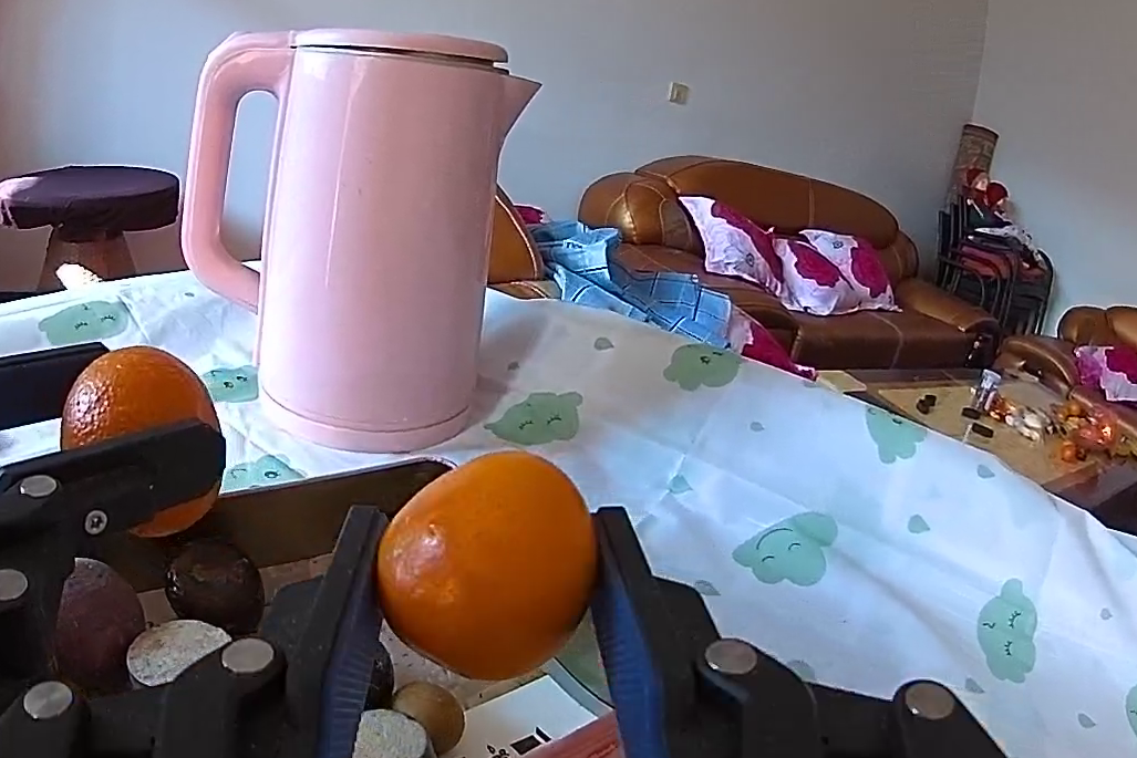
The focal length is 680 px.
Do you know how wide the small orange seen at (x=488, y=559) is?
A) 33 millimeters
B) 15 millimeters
A)
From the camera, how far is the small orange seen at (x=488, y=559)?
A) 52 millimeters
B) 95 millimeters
B)
